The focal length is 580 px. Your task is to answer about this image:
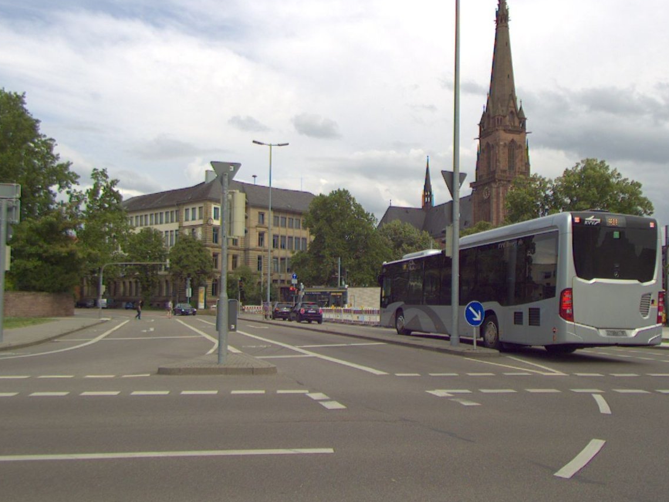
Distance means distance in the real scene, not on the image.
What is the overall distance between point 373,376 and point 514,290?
6134 millimetres

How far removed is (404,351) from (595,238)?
4.88 m

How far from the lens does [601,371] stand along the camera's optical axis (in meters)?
10.3

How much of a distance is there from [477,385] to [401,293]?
43.7 feet

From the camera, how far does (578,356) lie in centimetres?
1284

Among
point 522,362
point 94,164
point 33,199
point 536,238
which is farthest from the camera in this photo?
point 33,199

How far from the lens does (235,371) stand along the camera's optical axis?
9.56 meters

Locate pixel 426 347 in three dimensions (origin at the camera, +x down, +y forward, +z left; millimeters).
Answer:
(2369, 14658, -2339)

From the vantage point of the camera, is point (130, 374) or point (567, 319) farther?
point (567, 319)

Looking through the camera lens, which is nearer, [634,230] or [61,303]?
[634,230]

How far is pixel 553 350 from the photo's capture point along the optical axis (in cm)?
1440

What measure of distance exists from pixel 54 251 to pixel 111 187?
9.87 m

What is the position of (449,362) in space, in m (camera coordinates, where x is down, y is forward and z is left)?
(2.10, 11.22, -2.25)

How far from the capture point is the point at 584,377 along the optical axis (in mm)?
9581

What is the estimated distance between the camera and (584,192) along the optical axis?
247 feet

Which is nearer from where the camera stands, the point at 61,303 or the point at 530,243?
the point at 530,243

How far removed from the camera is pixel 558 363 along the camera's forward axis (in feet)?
37.4

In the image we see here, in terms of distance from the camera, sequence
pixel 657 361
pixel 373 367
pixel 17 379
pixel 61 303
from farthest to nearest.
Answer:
pixel 61 303 > pixel 657 361 > pixel 373 367 > pixel 17 379

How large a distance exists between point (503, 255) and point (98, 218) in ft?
175

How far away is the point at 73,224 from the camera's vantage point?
57.6 metres

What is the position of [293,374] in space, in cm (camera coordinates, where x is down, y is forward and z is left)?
(196, 947, 67)

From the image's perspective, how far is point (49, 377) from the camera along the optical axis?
8.88 m

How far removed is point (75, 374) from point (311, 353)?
5.55 m
